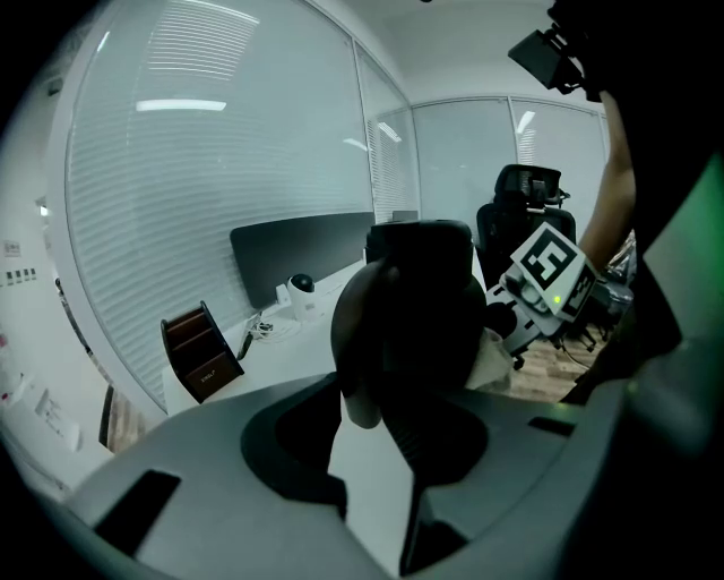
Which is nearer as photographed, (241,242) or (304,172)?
(241,242)

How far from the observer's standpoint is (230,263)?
1.351 ft

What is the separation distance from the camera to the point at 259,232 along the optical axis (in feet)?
1.414

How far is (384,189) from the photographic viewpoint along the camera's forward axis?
3.423 feet

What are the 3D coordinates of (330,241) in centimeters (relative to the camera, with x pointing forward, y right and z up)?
(68.9, -12.5, 20.3)

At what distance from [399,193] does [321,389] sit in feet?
4.963

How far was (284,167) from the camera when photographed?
48.2 cm

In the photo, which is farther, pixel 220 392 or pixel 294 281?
pixel 294 281

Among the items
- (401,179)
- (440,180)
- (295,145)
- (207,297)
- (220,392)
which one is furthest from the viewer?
(440,180)

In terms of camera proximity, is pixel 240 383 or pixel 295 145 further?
pixel 295 145

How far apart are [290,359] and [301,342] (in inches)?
2.01

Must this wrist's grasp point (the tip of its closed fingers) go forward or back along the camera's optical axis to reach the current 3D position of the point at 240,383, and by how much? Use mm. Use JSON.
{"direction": "forward", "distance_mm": 143}

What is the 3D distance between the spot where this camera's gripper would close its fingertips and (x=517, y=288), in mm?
194

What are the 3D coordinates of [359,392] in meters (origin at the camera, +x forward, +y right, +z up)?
(0.090, -0.001, -0.059)

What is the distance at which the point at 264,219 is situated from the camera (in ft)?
1.554

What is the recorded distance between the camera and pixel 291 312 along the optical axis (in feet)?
1.561

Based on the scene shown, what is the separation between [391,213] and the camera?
3.900ft

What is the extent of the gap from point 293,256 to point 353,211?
17.77 inches

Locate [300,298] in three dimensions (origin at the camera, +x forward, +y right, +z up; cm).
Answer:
(39.6, -14.5, -1.9)

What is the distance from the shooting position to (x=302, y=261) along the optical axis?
58.4 cm

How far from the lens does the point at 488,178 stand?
1.296m

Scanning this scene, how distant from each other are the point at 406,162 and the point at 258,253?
1.573 metres

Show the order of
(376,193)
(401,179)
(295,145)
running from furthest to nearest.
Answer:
1. (401,179)
2. (376,193)
3. (295,145)

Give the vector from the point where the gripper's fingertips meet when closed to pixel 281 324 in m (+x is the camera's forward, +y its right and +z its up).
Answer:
(0.310, -0.218, -0.036)

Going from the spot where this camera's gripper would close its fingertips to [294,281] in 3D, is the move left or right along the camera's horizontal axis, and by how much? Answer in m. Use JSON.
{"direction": "left", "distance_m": 0.169}

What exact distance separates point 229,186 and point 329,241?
0.410 meters

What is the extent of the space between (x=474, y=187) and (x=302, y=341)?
2046 mm
